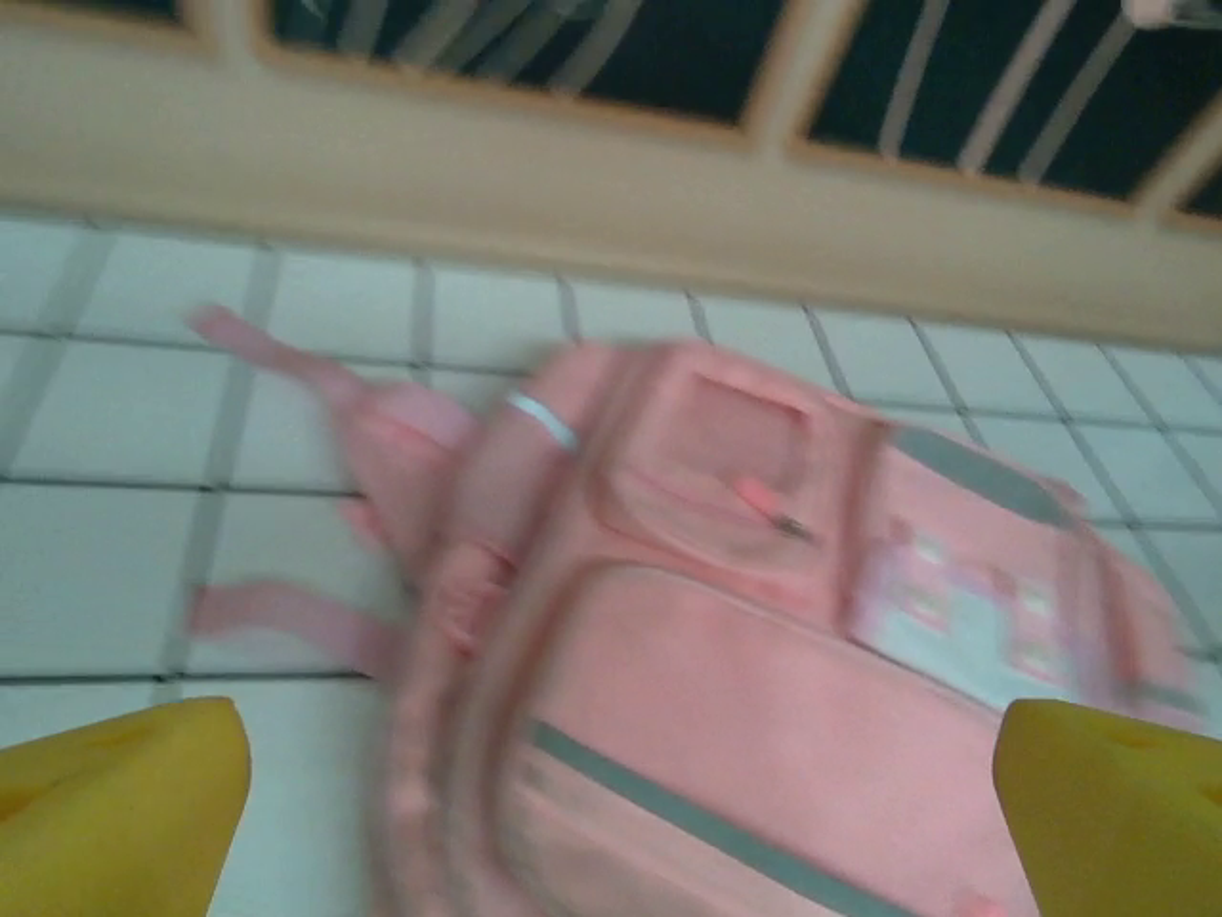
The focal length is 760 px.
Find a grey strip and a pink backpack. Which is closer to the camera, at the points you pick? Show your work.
Grey strip: pixel (739, 845), depth ≈ 26.7 cm
Pink backpack: pixel (732, 625), depth ≈ 31.8 cm
Depths: 26.7 < 31.8
Answer: grey strip
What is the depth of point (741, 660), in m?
0.31
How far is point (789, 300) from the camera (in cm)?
60.8
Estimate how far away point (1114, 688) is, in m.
0.37
